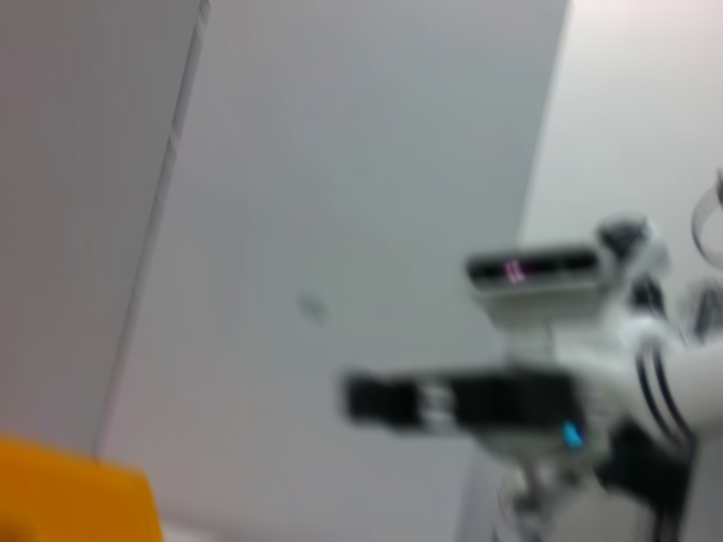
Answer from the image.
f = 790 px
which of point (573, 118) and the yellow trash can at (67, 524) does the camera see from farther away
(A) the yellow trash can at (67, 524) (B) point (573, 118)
B
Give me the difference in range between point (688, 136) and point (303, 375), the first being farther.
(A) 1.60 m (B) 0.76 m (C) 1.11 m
A
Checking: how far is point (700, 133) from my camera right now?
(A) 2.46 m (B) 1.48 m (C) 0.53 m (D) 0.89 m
A
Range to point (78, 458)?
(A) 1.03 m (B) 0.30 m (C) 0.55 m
C
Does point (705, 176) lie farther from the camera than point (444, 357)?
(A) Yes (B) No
A
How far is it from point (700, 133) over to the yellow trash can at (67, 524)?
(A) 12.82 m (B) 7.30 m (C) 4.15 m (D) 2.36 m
D
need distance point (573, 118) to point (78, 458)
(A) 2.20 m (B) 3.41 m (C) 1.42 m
A
